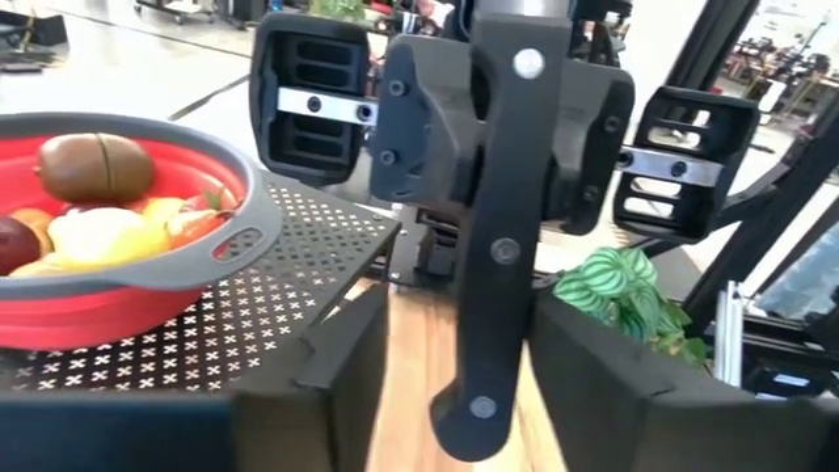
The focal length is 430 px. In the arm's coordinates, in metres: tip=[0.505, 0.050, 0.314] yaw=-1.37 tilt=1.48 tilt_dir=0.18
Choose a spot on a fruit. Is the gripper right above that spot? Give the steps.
Fruit: at (105, 223)
Spot straight below the gripper: (461, 314)
Error right in the image ≈ -0.159 m
Error up in the image ≈ 0.097 m
Image right, in the arm's axes = (cos(yaw), sin(yaw)) = (cos(-1.37), sin(-1.37)) = (0.199, -0.980)
Image up, in the arm's axes = (-sin(yaw), cos(yaw)) = (0.980, 0.199)
Move = error right * image right + error up * image up = -0.159 * (0.199, -0.980) + 0.097 * (0.980, 0.199) = (0.063, 0.175) m
Goal = tip + move = (0.505, 0.050) + (0.063, 0.175) = (0.568, 0.225) m
Length of the move = sqrt(0.063^2 + 0.175^2) = 0.186 m
Lined up (within 0.02 m)? 0.186 >= 0.02, so no
